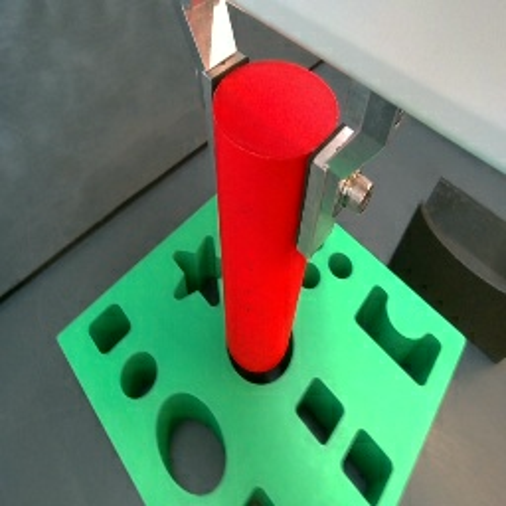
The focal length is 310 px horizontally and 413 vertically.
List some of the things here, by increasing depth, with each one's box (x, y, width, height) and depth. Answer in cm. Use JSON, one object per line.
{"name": "green shape sorter board", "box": [59, 200, 405, 306], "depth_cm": 22.9}
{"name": "black curved block", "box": [389, 180, 117, 182], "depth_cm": 27.4}

